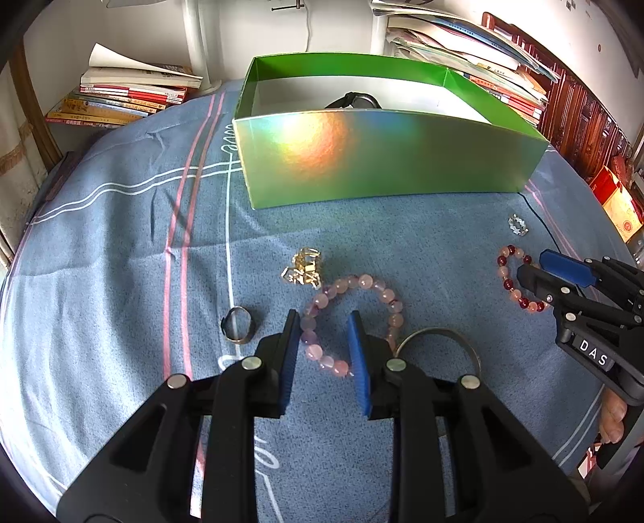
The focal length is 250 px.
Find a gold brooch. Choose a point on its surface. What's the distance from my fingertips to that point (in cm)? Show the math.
Where the fingertips would meet: pixel (321, 320), depth ≈ 13.1 cm
Gold brooch: pixel (305, 271), depth ≈ 13.2 cm
Forward = object depth - fingertip depth = 13.2 - 13.1 = 0.1 cm
Right of the fingertips ≈ -0.9 cm
Down from the fingertips ≈ -2.6 cm
Distance = sqrt(forward^2 + right^2 + down^2) = sqrt(0.1^2 + (-0.9)^2 + (-2.6)^2) = 2.8 cm
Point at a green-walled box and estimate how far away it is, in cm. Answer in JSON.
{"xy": [439, 135], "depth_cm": 13.7}
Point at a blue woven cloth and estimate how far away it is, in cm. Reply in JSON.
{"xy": [117, 207], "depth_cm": 17.3}
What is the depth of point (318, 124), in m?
0.123
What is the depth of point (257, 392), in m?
0.068
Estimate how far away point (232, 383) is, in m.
0.066
